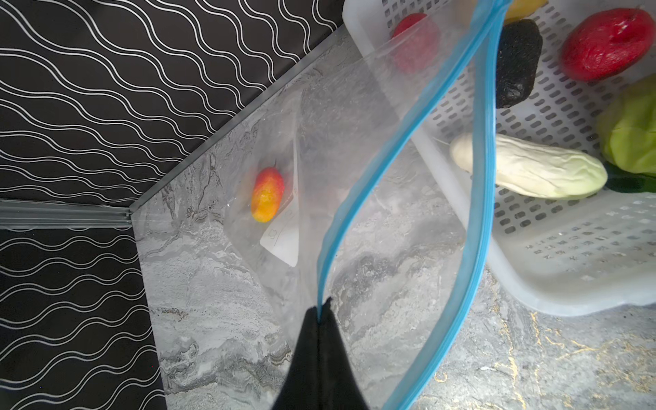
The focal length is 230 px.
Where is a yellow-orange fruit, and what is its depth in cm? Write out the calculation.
Pixel: (270, 184)
Edge pixels: (252, 191), (281, 198)
Apparent span = sqrt((281 - 252)**2 + (198 - 191)**2) = 30 px
Actual span ~ 5.0 cm
Distance = focal length * actual span / apparent span = 230 * 5.0 / 30 = 38.3 cm
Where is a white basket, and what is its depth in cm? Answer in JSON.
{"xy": [572, 255], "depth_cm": 19.7}
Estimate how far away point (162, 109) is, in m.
0.399
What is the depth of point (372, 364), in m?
0.300
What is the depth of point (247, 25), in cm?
34.8
